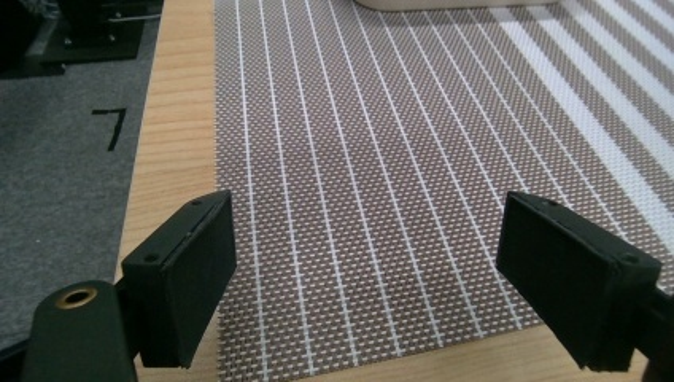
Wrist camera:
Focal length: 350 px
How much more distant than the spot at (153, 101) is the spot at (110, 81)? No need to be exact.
920 mm
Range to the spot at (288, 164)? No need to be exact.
133 mm
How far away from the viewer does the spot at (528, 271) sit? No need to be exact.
81 mm
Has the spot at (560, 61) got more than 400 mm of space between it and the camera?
no
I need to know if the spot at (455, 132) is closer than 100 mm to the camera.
no
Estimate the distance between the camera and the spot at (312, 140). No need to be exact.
140 mm
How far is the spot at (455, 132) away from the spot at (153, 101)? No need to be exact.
131 mm
